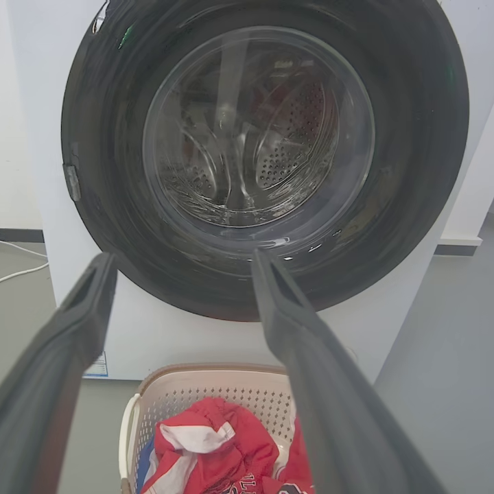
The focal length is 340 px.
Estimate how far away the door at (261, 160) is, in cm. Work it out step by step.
True size: about 48.6 cm
Endpoints: (63, 160), (460, 160)
Apparent size = 460 - 63 = 397 px
Distance = focal length * true size / apparent size = 340 * 48.6 / 397 = 41.6 cm
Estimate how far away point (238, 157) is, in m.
0.503
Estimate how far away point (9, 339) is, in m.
0.787
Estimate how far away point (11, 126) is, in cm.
100.8
